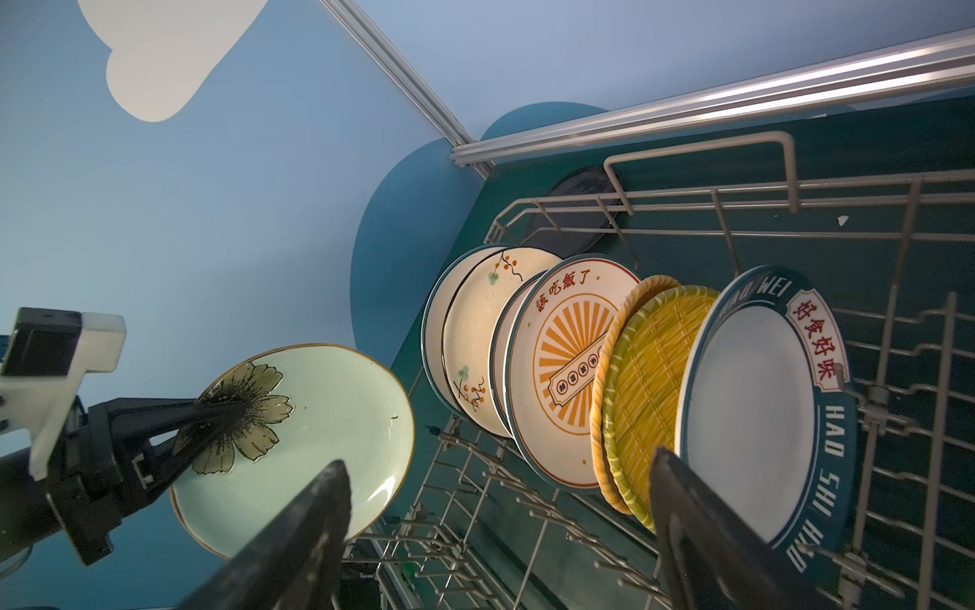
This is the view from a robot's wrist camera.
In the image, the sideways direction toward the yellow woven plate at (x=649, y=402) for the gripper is right.
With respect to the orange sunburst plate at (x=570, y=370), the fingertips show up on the left side of the frame.
